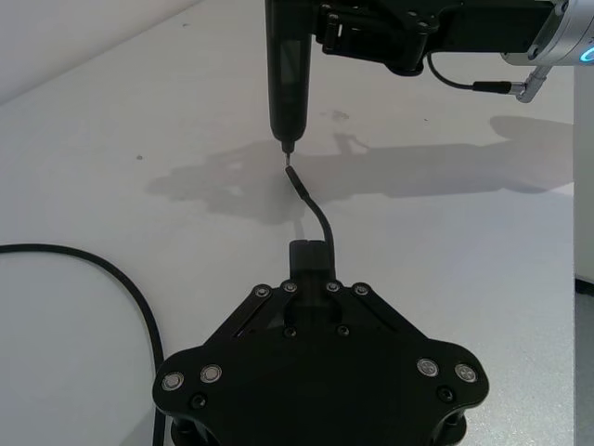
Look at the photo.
Quick one: depth of point x=466, y=253? Looks like 26 centimeters.
What depth would a depth sensor at the camera report for point x=393, y=142? That's 34 centimeters.
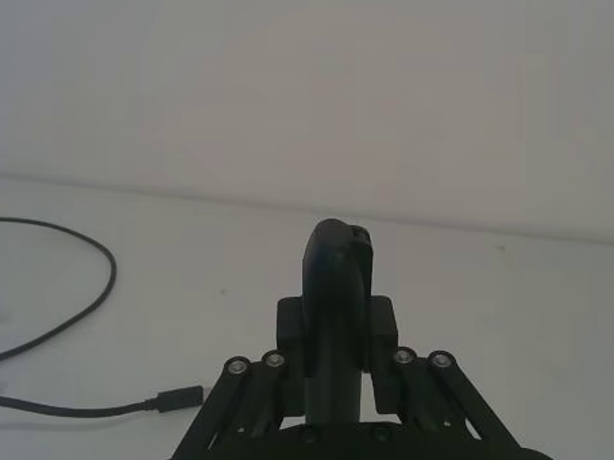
Quick one: depth of point x=66, y=395? Looks like 34 centimeters.
What depth would a depth sensor at the camera report for point x=255, y=143? That's 54 centimeters.
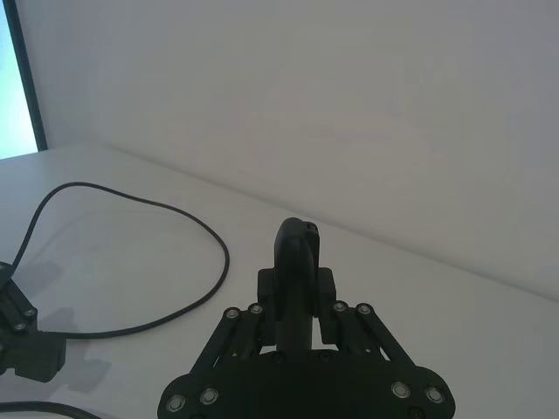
Quick one: depth of point x=82, y=25? Looks like 72 centimeters.
What depth would a depth sensor at the camera report for point x=435, y=31? That's 41 centimeters.
